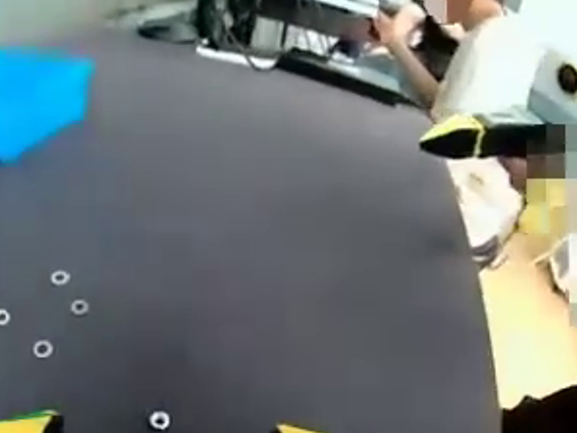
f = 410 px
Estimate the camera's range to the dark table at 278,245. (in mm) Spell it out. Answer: Two hundred seventy-three millimetres.
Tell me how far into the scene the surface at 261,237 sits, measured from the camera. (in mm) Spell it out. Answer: Two hundred seventy-three millimetres.
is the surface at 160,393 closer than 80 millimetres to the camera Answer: No.
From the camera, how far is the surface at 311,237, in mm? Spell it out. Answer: Two hundred ninety millimetres.
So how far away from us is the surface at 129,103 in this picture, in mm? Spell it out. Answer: Three hundred ninety millimetres.
